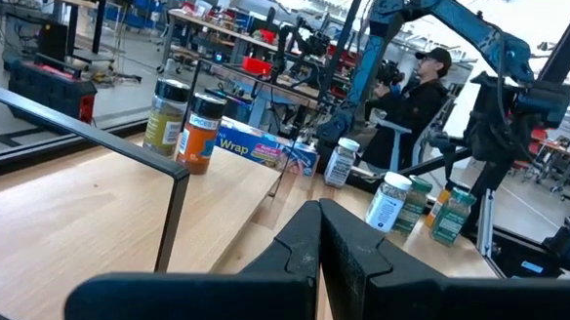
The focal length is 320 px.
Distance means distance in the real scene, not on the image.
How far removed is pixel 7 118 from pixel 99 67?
1497 mm

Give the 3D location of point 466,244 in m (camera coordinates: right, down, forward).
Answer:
(0.381, 0.178, 0.659)

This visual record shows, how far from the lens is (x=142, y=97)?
321.5 centimetres

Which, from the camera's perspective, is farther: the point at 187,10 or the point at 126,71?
the point at 126,71

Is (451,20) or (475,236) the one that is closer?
(451,20)

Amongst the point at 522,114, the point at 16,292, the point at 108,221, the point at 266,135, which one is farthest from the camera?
the point at 266,135

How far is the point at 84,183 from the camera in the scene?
0.335 meters

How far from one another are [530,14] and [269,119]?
10.196 feet

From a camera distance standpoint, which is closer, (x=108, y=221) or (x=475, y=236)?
(x=108, y=221)

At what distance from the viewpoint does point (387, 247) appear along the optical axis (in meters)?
0.070

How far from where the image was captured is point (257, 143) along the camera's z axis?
0.675m

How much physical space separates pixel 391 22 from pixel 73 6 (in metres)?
3.279

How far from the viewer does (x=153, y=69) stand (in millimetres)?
3759

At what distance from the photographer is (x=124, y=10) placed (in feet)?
11.363

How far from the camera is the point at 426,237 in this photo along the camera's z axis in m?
0.619

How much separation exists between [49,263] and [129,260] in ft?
0.178

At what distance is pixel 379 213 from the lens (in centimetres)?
55.1

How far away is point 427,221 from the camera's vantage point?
672 millimetres

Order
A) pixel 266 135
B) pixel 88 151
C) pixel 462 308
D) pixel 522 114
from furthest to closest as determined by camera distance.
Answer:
pixel 266 135
pixel 522 114
pixel 88 151
pixel 462 308

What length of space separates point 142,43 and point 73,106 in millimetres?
2253

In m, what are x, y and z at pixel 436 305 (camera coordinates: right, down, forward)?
(0.017, 0.017, 0.036)

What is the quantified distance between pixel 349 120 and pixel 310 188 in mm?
188

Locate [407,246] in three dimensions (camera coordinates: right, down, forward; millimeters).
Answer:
(218, 154, 560)
